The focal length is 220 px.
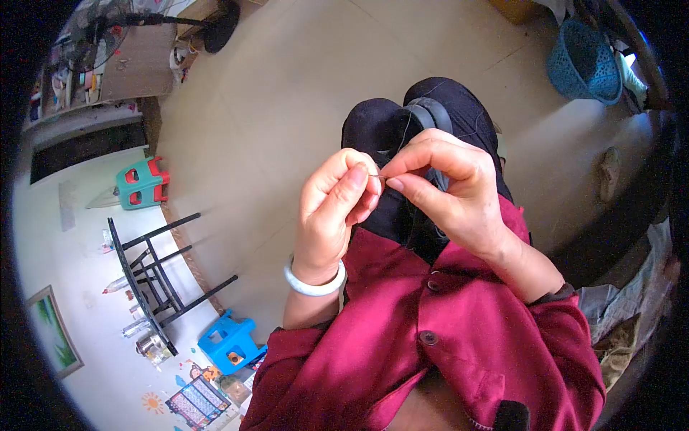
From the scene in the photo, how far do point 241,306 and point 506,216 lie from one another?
6.166ft

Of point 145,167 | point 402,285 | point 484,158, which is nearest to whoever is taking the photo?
point 484,158

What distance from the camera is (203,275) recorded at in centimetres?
162.5

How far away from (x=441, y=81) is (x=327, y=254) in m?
0.288

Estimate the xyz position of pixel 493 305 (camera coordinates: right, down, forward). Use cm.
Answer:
(15.4, 10.8, 18.2)

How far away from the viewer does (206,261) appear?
1.570m

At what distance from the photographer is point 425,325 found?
0.193m

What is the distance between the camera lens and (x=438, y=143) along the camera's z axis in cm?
14.0

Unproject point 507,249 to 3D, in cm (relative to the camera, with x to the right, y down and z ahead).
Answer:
(14.1, 4.0, 15.8)

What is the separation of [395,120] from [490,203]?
16.0 centimetres

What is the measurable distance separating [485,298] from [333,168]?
20.7 cm

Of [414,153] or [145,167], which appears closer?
[414,153]

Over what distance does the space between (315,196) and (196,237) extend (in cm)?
185.6

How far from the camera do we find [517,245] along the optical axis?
0.163 metres

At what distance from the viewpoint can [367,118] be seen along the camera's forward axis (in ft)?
0.945

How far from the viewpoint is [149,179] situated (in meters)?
1.336

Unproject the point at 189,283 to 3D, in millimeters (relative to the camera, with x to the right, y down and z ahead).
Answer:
(-1543, 761, 1618)

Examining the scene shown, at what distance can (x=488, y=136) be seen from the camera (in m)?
0.280

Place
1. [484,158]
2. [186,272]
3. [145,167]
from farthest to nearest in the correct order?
[186,272], [145,167], [484,158]

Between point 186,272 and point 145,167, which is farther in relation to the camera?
point 186,272

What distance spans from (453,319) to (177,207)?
2.129 metres

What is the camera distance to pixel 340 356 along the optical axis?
0.180m
